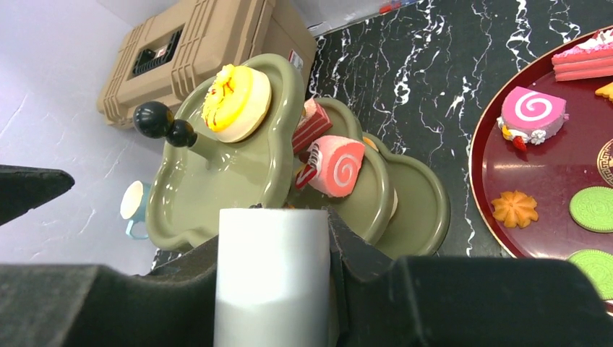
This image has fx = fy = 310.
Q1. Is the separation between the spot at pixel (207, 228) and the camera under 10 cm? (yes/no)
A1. No

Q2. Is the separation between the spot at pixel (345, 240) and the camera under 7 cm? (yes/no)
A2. No

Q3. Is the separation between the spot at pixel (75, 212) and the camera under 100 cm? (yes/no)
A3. Yes

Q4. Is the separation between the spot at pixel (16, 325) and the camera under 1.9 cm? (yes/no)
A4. No

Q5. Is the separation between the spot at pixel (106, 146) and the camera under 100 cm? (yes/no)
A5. Yes

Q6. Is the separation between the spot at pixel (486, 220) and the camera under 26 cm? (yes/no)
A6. No

